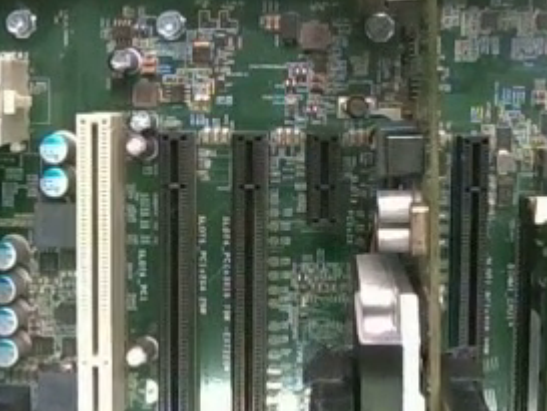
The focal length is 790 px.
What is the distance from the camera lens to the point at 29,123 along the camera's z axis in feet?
0.745

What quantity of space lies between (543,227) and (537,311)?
3.0 cm

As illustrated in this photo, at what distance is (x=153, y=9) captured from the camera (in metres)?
0.223

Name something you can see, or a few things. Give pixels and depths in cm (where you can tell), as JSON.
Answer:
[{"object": "gpu", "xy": [391, 339]}, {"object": "motherboard", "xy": [229, 61], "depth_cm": 22.3}]

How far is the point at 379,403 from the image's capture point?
139 mm

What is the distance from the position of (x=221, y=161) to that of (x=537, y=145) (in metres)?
0.090

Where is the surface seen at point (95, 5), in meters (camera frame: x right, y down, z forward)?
(-0.050, -0.057, 0.224)

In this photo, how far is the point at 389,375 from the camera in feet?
0.453

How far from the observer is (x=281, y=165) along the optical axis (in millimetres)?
226

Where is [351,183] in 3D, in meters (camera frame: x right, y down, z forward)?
(0.023, -0.006, 0.224)

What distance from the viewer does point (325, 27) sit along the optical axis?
0.715ft

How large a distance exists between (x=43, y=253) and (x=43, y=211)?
0.043ft

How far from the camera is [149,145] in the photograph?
0.222 meters

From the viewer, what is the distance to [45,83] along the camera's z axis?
228 millimetres
